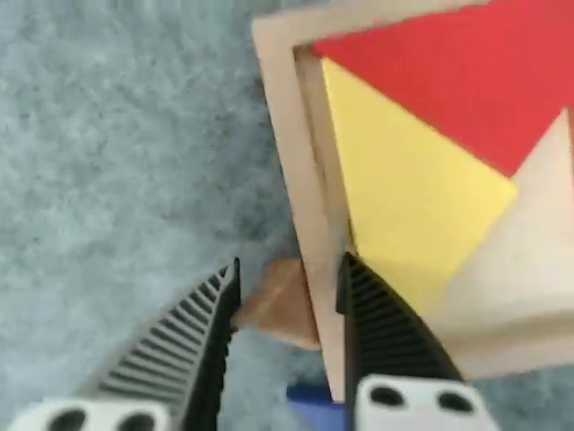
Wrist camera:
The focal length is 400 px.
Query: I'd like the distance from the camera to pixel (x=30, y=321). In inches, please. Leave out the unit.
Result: 5.3
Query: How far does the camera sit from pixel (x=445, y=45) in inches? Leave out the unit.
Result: 4.3
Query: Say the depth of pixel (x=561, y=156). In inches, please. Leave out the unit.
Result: 4.7
